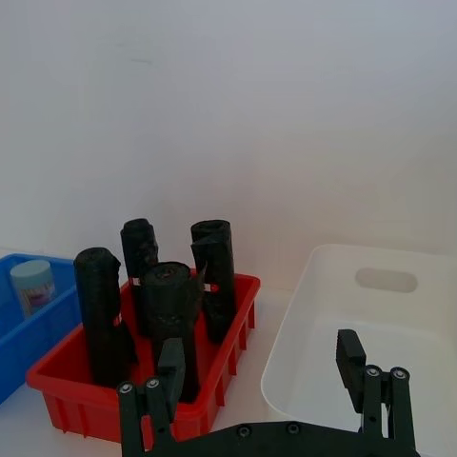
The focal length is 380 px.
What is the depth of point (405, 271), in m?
0.501
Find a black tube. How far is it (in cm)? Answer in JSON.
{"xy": [110, 345], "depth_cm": 39.3}
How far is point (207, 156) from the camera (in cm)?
57.4
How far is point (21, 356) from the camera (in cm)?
41.8
